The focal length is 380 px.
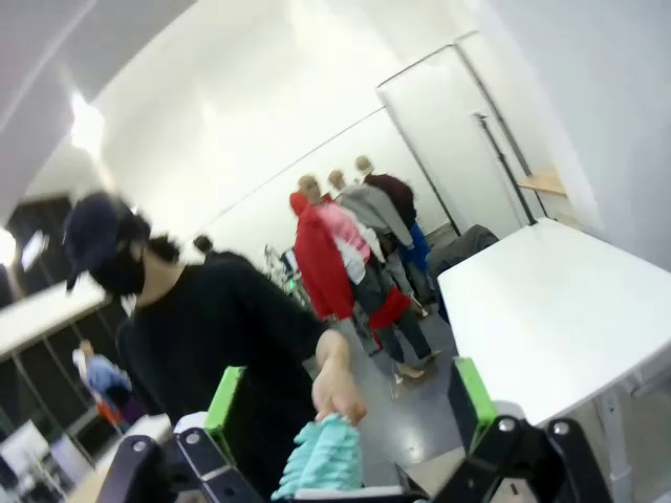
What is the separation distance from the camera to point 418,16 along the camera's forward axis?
4.756 metres

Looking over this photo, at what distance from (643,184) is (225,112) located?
538.6cm

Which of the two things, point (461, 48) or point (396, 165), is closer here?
point (461, 48)

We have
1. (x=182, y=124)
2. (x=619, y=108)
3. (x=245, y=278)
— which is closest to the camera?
(x=245, y=278)

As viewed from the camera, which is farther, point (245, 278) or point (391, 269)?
point (391, 269)

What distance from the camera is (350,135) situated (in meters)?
5.156

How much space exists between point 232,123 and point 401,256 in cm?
346.9

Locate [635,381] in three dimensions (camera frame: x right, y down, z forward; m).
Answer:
(1.362, 0.546, 1.261)

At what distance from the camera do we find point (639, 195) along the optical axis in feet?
3.664

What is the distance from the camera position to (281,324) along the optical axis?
31.32 inches

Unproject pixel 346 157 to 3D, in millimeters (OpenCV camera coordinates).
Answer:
(157, -1472, 5213)

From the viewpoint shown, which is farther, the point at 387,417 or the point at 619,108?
the point at 387,417

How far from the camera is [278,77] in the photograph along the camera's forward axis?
16.624 feet

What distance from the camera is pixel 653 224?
112.5 centimetres

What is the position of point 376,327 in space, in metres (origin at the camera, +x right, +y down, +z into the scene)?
(0.276, 0.438, 2.480)

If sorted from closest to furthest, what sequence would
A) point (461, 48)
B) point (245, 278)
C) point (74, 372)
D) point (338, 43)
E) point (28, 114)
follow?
point (245, 278) < point (28, 114) < point (461, 48) < point (338, 43) < point (74, 372)

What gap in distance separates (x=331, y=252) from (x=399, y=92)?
6.454ft

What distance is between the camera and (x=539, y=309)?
3.046 ft

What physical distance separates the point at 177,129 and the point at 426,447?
5.531 metres

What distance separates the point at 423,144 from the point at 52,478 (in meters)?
6.300

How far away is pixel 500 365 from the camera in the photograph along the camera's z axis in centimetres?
82.8

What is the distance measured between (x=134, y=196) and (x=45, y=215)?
8.677 feet

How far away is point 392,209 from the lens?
129.22 inches
